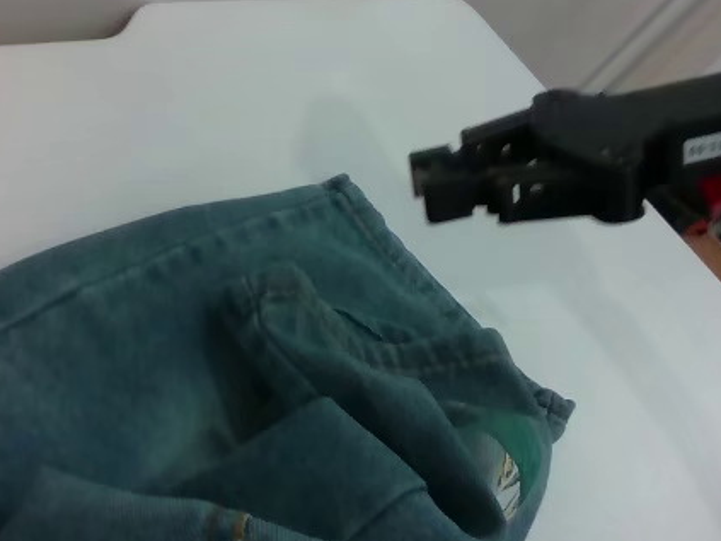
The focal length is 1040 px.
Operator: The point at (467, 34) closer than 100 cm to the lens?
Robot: Yes
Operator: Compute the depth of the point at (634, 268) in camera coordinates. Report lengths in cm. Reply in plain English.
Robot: The camera sees the point at (634, 268) at a depth of 73.7 cm.
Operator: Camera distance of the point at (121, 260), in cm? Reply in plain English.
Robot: The point at (121, 260) appears at a camera distance of 41.7 cm.
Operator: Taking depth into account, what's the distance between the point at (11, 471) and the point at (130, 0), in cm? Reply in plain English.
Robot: A string stretched from the point at (11, 471) to the point at (130, 0) would measure 31.1 cm.
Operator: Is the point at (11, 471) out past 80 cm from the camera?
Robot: No
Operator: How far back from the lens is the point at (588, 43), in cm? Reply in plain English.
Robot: Along the camera's viewing axis, the point at (588, 43) is 135.9 cm out.
